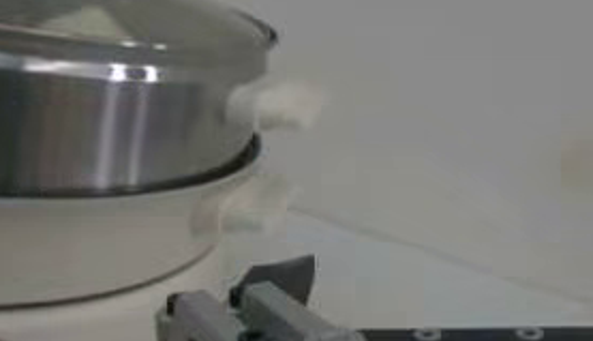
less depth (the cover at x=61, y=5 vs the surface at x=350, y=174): The cover at x=61, y=5.
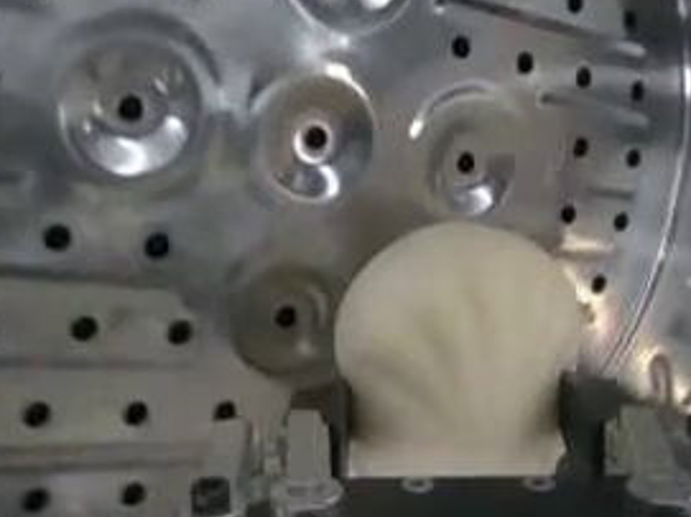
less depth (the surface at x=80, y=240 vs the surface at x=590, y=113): The surface at x=80, y=240.
